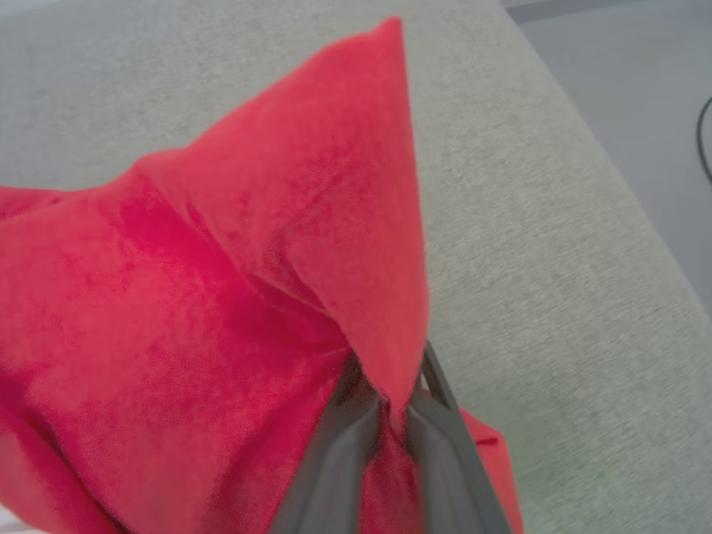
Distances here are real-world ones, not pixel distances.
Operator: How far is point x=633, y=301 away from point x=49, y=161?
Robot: Close to 29.0 cm.
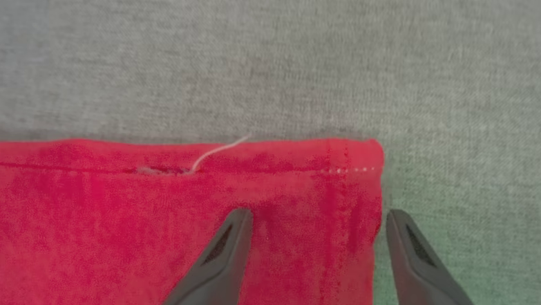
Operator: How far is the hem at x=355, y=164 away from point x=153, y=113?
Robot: Close to 7.6 cm.
